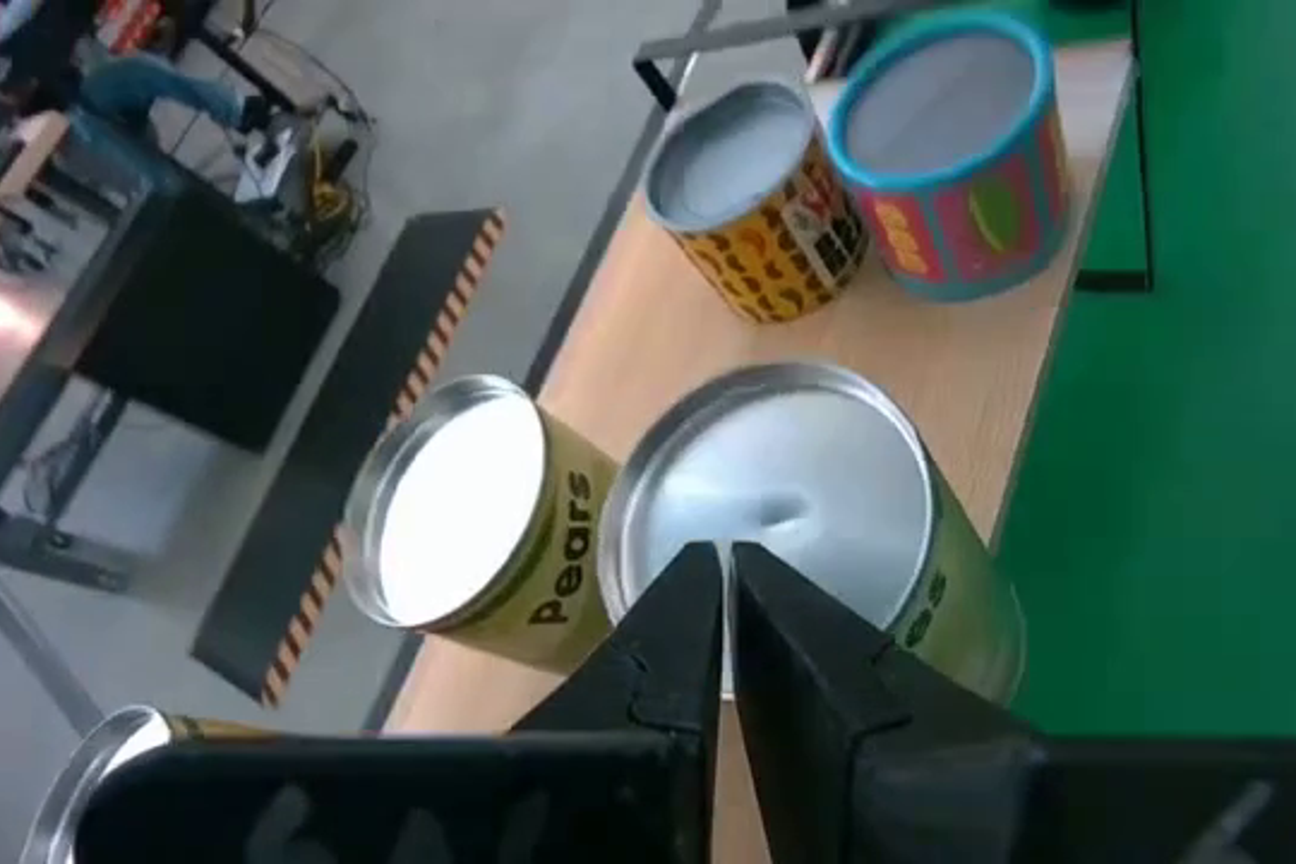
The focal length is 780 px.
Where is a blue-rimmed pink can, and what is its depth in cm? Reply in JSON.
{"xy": [946, 147], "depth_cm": 21.7}
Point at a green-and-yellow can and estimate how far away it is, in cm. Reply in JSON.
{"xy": [483, 483], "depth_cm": 19.0}
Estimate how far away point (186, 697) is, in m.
2.073
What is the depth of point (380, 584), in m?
0.196
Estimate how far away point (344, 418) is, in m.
2.212
